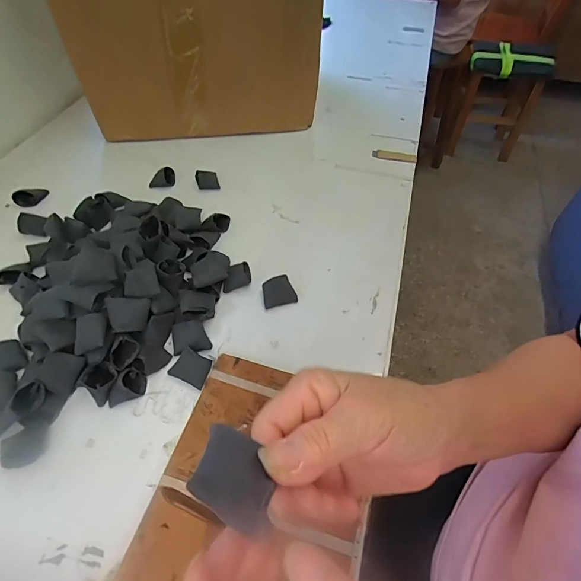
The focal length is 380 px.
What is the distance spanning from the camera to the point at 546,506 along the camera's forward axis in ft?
0.839

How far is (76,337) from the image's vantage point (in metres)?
0.391

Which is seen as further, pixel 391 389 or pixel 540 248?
pixel 540 248

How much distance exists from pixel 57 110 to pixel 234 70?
359 millimetres

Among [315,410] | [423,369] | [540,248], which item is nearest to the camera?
[315,410]

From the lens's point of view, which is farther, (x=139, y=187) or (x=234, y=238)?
(x=139, y=187)

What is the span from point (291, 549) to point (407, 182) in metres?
0.587

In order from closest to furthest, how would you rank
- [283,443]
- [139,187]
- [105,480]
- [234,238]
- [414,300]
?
[283,443], [105,480], [234,238], [139,187], [414,300]

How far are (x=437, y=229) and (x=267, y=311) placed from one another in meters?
1.549

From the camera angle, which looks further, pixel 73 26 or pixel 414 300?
pixel 414 300

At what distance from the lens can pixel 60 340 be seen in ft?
1.275

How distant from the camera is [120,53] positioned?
0.575 m

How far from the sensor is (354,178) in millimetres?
629

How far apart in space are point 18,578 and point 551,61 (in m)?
2.024

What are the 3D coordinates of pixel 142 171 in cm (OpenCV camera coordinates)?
(-24.6, -19.7, 62.6)

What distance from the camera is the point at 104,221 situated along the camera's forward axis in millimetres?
537

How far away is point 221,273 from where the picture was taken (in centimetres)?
45.1

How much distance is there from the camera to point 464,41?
1.235 meters

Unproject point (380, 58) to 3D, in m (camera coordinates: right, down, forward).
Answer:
(0.231, -0.598, 0.972)

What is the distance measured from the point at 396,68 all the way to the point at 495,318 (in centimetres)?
90.7

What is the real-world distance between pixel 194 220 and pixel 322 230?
18.6cm

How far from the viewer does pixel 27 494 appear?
1.136 feet

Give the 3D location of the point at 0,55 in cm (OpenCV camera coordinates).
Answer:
(-50.2, -40.8, 65.4)
